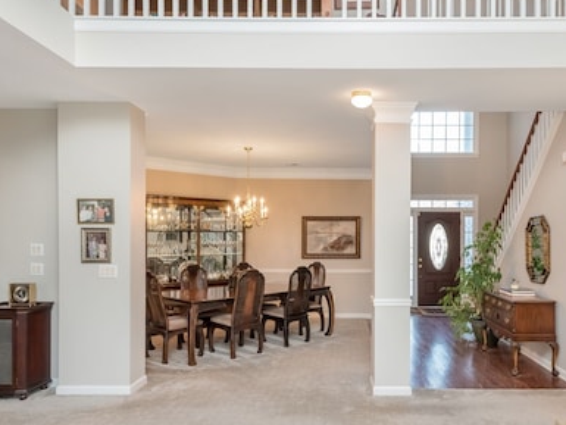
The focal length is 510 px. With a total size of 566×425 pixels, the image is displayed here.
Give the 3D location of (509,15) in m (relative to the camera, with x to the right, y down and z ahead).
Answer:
(1.54, -1.34, 3.38)

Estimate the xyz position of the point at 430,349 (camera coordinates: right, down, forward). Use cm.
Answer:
(177, 165, 591)

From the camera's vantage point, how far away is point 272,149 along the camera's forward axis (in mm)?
6663

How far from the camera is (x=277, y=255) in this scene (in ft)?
28.5

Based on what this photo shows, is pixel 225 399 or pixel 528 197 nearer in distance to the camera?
pixel 225 399

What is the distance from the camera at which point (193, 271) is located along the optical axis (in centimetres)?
627

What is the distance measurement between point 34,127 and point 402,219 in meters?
3.38

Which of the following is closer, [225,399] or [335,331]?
[225,399]

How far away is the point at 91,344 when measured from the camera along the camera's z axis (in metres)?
4.42

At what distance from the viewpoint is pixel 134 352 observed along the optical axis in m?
4.48

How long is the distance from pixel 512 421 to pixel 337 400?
1341 millimetres

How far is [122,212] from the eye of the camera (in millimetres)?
4432

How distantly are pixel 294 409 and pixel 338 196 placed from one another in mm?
5189

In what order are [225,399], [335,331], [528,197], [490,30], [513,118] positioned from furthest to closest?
[513,118] → [335,331] → [528,197] → [225,399] → [490,30]

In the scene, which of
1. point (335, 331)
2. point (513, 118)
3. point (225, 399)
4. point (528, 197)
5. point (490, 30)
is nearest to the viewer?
point (490, 30)

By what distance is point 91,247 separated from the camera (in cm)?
444

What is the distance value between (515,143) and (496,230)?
3.15 meters

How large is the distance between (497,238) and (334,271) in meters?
3.21

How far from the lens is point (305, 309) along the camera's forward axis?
655cm

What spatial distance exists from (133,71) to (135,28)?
28cm

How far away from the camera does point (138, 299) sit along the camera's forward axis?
460 centimetres

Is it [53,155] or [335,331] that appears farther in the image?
[335,331]

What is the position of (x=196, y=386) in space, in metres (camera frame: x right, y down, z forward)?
(-0.76, 1.55, 4.55)
